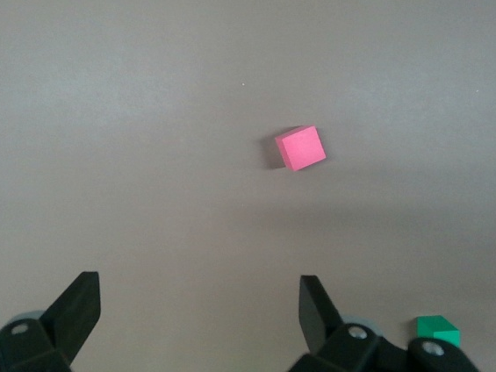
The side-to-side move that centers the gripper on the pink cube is 14 centimeters right.
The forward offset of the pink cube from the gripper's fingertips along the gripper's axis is 41 centimeters.
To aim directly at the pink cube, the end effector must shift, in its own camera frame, up.
